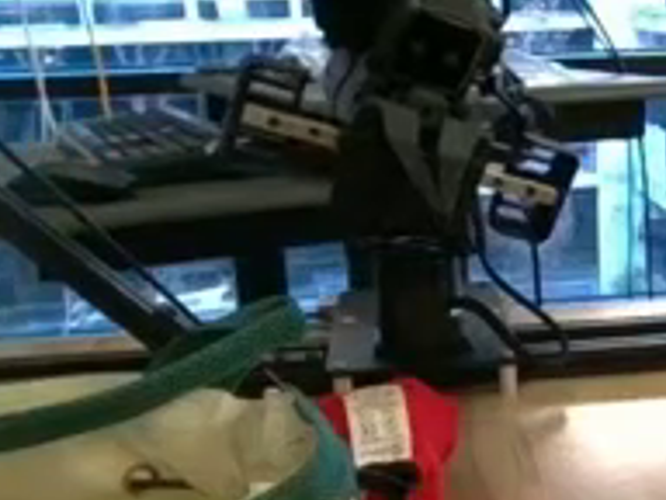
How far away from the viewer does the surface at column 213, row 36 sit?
368.4cm.
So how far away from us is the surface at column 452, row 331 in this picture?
75.9cm.
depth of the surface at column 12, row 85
378.0cm.
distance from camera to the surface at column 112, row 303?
75.8cm.
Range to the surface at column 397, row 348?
76.4cm.
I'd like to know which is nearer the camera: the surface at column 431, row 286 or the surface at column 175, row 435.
The surface at column 175, row 435.
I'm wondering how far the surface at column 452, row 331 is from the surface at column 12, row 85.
322.7cm.
